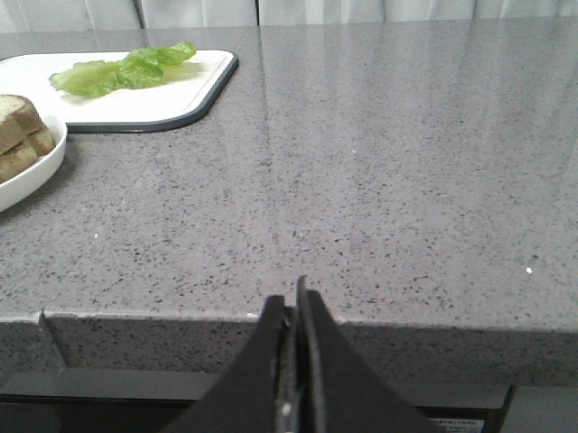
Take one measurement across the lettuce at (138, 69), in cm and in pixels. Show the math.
Physical size ≈ 13.8 cm
Opposite edges: (52, 86), (189, 59)
Size in the image = √((189 - 52)² + (86 - 59)²) = 140 px
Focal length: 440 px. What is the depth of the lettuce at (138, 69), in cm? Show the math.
Distance = focal length · physical size / size in the image = 440 · 13.8 / 140 = 43.4 cm
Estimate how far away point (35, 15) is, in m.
0.760
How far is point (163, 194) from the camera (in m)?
0.289
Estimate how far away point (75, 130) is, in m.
0.380
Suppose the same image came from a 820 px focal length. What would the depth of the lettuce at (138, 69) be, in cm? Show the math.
Distance = focal length · physical size / size in the image = 820 · 13.8 / 140 = 80.8 cm
